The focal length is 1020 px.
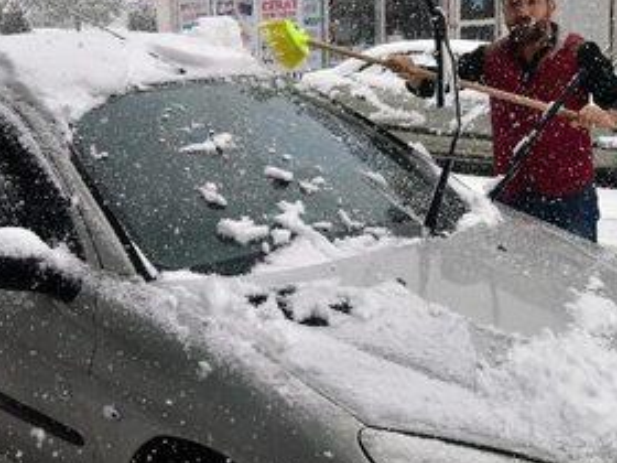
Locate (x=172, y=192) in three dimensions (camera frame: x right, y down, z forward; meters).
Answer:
(-0.39, -0.11, 2.92)

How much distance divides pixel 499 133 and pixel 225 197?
5.35ft

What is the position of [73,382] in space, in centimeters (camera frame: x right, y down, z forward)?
(-62, 39, 267)

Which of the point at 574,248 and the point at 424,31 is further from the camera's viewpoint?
the point at 424,31

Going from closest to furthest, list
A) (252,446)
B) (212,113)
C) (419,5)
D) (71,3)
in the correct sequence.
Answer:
1. (252,446)
2. (212,113)
3. (419,5)
4. (71,3)

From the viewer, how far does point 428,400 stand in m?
2.26

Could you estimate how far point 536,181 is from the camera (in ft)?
13.3

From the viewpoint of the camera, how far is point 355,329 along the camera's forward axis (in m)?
2.46

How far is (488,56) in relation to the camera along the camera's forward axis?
13.5 feet

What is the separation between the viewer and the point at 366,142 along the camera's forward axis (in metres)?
3.62

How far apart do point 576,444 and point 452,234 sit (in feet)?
3.48

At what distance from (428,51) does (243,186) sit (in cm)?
816

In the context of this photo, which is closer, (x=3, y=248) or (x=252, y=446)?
(x=252, y=446)

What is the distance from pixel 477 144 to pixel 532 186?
6.12 metres

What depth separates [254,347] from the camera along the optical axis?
2.36 meters

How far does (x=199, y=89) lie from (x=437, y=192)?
2.85 feet

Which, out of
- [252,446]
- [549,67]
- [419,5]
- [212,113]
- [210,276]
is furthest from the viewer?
[419,5]

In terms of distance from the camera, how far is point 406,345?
2.42 m

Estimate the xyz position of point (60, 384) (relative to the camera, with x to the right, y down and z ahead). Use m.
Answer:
(-0.66, 0.41, 2.71)

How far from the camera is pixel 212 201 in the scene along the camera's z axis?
2950 mm

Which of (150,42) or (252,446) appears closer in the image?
(252,446)

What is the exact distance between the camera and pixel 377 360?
236 centimetres

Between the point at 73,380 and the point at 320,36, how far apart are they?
16.5 metres
